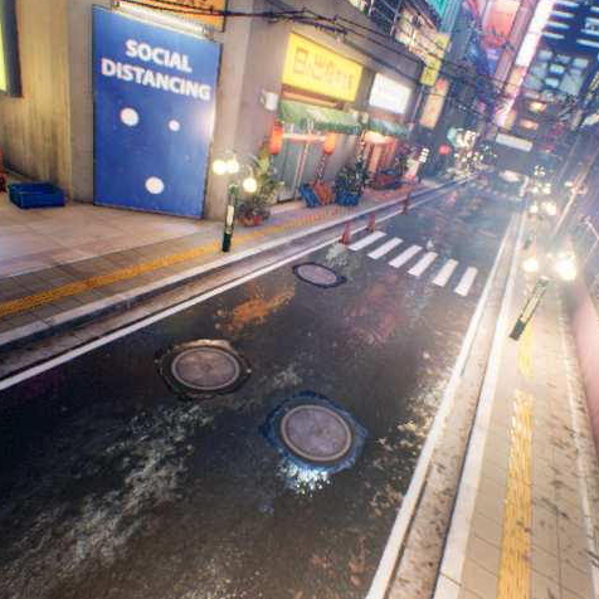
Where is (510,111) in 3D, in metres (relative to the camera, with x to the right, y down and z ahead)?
(32.76, -29.19, 59.37)

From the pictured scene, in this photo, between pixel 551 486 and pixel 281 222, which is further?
pixel 281 222

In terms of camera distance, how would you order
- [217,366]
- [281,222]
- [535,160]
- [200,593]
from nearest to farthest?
[200,593] < [217,366] < [281,222] < [535,160]

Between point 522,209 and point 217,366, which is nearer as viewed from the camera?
point 217,366

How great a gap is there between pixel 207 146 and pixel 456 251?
10450 mm

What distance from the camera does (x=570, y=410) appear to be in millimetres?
7297

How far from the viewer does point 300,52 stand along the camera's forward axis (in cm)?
1204

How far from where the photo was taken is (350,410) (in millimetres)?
6426

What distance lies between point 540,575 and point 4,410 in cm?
658

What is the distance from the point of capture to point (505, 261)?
16288 millimetres

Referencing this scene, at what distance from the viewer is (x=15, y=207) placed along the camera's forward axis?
9.93 meters

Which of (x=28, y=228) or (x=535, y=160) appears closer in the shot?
(x=28, y=228)

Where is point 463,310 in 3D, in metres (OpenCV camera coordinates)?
(4.62, 0.29, 10.89)

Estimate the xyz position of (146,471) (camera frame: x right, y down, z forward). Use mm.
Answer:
(-1747, 1988, 4872)

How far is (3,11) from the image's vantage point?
9572 mm

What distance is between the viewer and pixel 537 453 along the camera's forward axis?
608cm

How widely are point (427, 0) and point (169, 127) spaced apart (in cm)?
1511

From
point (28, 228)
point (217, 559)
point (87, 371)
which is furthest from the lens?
point (28, 228)

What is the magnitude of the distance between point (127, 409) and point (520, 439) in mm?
5967

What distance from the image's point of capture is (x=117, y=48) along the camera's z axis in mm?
9340

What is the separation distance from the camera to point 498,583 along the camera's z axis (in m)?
4.20

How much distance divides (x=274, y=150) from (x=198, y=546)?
438 inches

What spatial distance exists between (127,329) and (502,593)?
21.1ft
